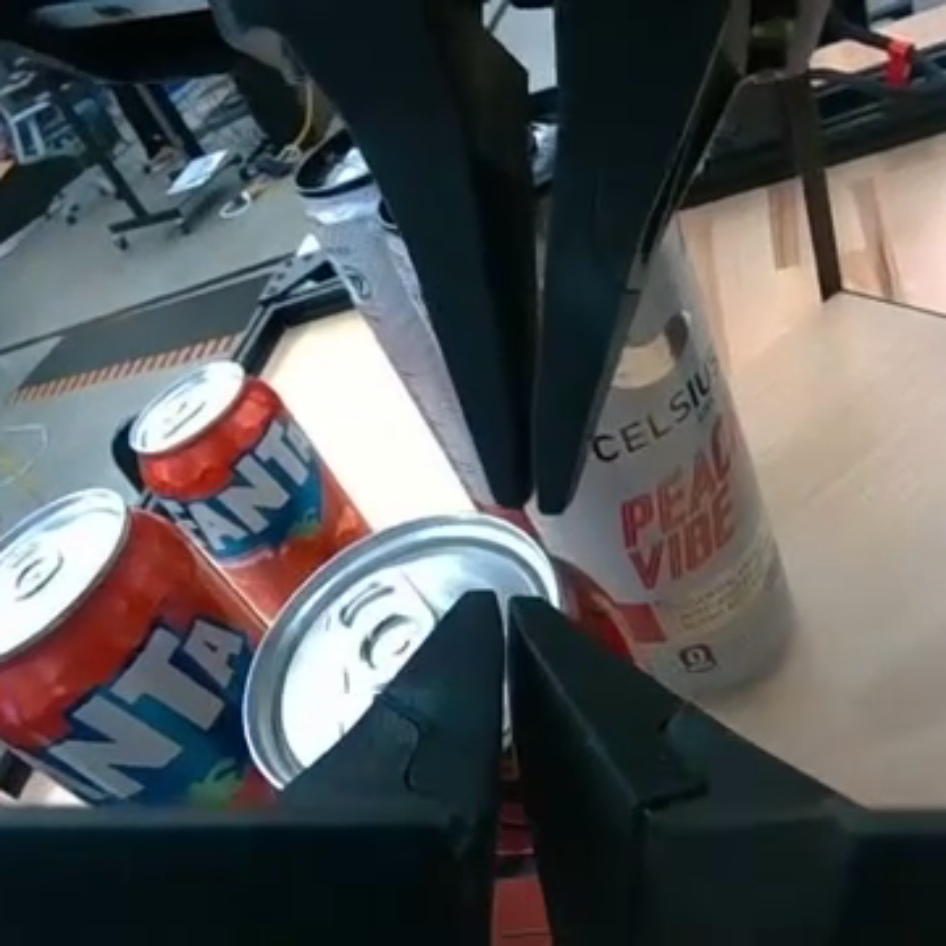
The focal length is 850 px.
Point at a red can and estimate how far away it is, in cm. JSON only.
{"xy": [235, 471], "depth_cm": 33.4}
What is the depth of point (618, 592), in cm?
21.5
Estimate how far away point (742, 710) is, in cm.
23.2
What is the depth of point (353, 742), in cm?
6.7
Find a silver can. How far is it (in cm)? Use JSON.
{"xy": [356, 621], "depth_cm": 14.0}
